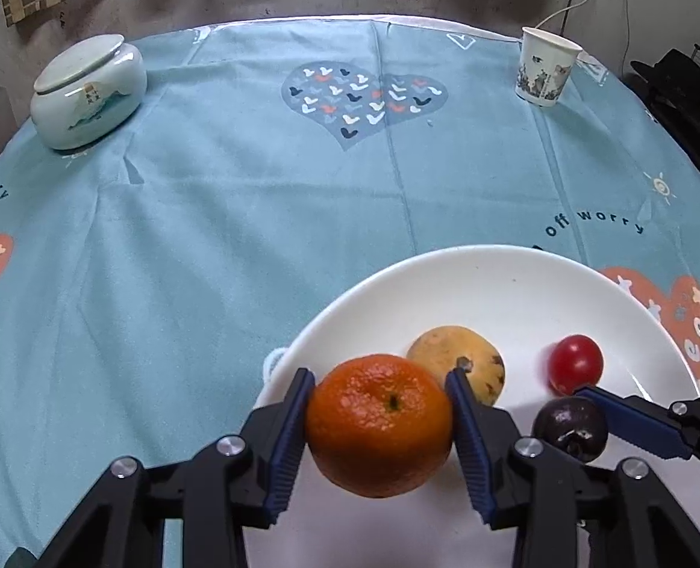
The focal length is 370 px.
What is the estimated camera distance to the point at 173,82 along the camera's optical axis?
1.115 feet

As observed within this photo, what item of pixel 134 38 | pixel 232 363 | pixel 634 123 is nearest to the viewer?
pixel 232 363

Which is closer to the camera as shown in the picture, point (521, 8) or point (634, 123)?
point (634, 123)

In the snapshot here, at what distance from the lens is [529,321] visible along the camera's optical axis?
18.7 cm

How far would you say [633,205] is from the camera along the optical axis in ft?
0.866

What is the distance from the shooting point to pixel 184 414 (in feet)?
0.547

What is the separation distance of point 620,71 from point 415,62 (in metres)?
1.083

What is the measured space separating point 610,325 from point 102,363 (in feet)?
0.980

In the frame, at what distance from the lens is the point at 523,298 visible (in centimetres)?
18.8

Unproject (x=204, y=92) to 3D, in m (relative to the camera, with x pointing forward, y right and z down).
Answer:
(0.325, -0.154, -0.196)

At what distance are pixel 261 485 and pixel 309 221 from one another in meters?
0.187

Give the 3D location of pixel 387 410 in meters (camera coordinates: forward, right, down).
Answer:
(0.093, 0.010, 0.033)

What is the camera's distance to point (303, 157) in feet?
0.898

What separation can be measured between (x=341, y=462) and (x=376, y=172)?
0.719ft

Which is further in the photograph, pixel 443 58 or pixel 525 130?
pixel 443 58

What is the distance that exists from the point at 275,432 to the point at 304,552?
88 millimetres

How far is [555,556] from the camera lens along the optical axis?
4.2cm

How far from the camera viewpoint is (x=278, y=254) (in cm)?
22.2

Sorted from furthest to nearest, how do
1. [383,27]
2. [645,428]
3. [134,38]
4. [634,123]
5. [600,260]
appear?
[134,38]
[383,27]
[634,123]
[600,260]
[645,428]

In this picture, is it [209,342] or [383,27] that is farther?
[383,27]

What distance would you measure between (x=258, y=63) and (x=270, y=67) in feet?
0.067

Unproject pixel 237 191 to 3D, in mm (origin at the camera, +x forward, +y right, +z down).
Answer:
(250, -81, -66)

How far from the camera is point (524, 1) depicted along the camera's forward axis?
73.0cm
